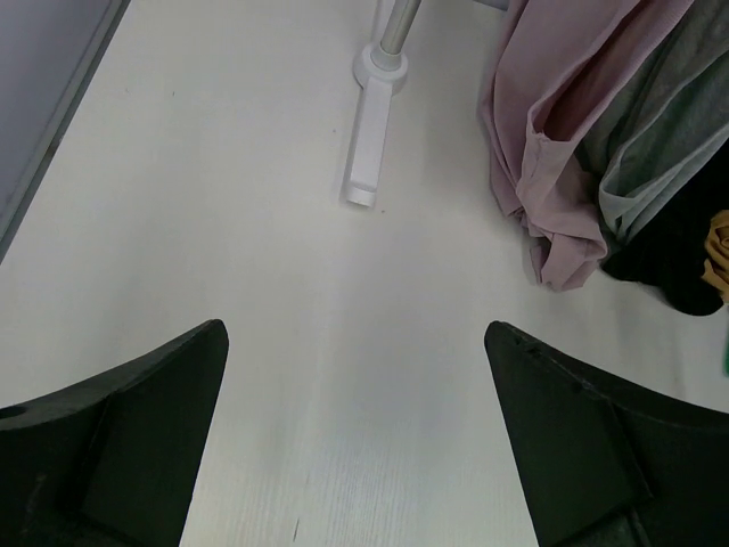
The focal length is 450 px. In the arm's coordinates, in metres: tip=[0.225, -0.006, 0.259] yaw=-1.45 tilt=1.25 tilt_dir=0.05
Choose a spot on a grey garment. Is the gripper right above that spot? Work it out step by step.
Grey garment: pixel (664, 125)
Going straight down, the gripper lands at: (299, 404)
Gap right in the picture ~ 0.285 m
Gap up in the picture ~ 0.226 m
Picture right, in the arm's axes = (cos(yaw), sin(yaw)) = (cos(-1.45), sin(-1.45)) = (0.121, -0.993)
Picture up, in the arm's axes = (-sin(yaw), cos(yaw)) = (0.993, 0.121)
Move = gap right * picture right + gap up * picture up = 0.285 * (0.121, -0.993) + 0.226 * (0.993, 0.121) = (0.259, -0.256) m
Goal = tip + move = (0.225, -0.006) + (0.259, -0.256) = (0.484, -0.262) m
Distance to move = sqrt(0.259**2 + (-0.256)**2) = 0.364 m
Lined up (within 0.02 m)? 0.364 >= 0.02, so no
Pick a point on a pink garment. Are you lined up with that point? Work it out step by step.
Pink garment: pixel (571, 54)
Going straight down, the gripper lands at: (299, 404)
Gap right in the picture ~ 0.170 m
Gap up in the picture ~ 0.239 m
Picture right, in the arm's axes = (cos(yaw), sin(yaw)) = (cos(-1.45), sin(-1.45)) = (0.121, -0.993)
Picture up, in the arm's axes = (-sin(yaw), cos(yaw)) = (0.993, 0.121)
Move = gap right * picture right + gap up * picture up = 0.170 * (0.121, -0.993) + 0.239 * (0.993, 0.121) = (0.258, -0.140) m
Goal = tip + move = (0.225, -0.006) + (0.258, -0.140) = (0.483, -0.146) m
Distance to move = sqrt(0.258**2 + (-0.140)**2) = 0.294 m
Lined up (within 0.02 m)? 0.294 >= 0.02, so no
